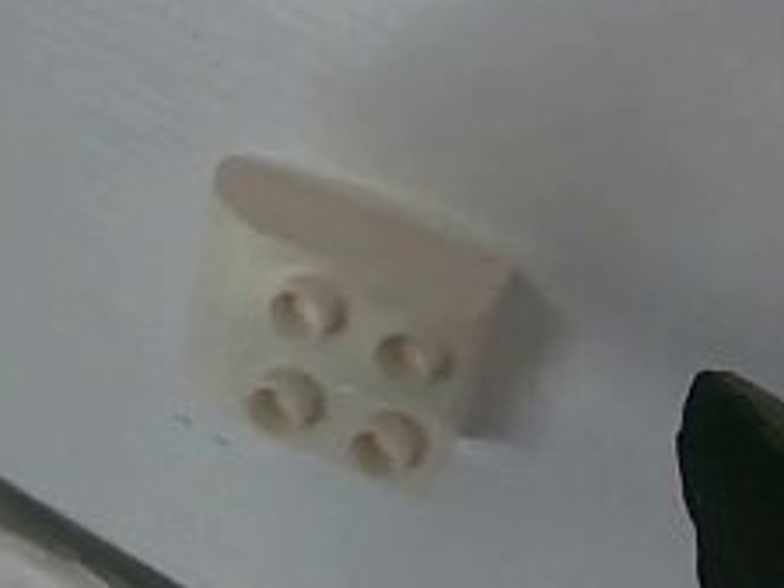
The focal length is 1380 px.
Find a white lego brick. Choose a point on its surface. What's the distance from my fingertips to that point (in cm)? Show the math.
Where the fingertips would meet: pixel (283, 398), depth ≈ 14.9 cm
White lego brick: pixel (341, 320), depth ≈ 20.5 cm
Ahead = object depth - fingertip depth = 20.5 - 14.9 = 5.6 cm
Right of the fingertips ≈ 0.7 cm
Down from the fingertips ≈ -0.5 cm
Total distance = √(ahead² + right² + down²) = √(5.6² + 0.7² + (-0.5)²) = 5.7 cm
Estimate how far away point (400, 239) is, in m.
0.204
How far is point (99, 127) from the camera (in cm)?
21.8
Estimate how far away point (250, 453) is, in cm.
22.9
